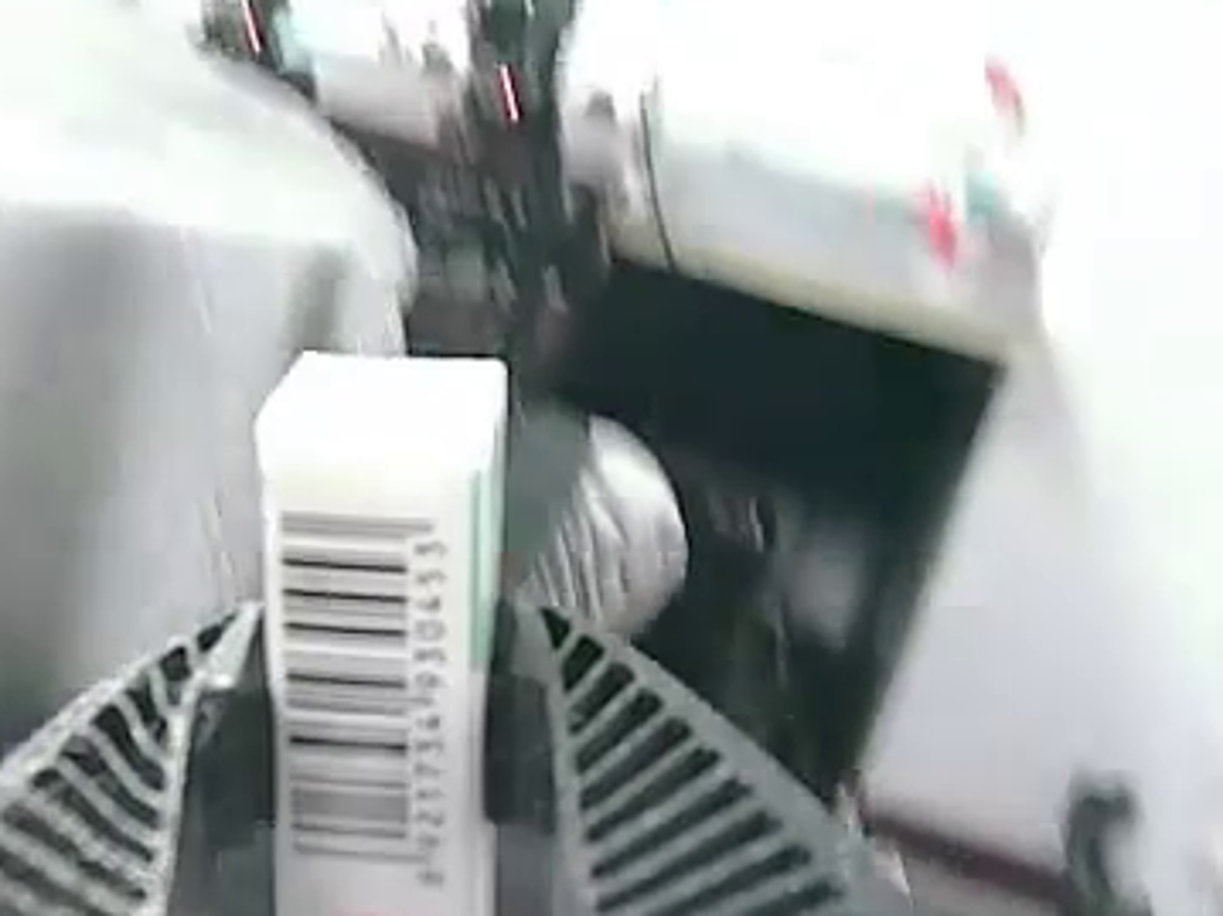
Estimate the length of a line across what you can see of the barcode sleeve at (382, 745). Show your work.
True size ≈ 1.7 cm
Endpoints: (273, 743), (481, 747)
Size in pixels = sqrt((481 - 273)^2 + (747 - 743)^2) = 208 px
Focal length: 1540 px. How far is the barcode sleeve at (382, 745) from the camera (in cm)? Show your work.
Distance from the camera = focal length * true size / size in pixels = 1540 * 1.7 / 208 = 12.6 cm
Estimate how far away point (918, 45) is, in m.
1.48
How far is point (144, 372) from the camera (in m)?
0.51
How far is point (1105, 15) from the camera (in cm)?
141.6
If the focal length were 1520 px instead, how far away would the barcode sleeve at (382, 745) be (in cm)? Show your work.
Distance from the camera = focal length * true size / size in pixels = 1520 * 1.7 / 208 = 12.4 cm
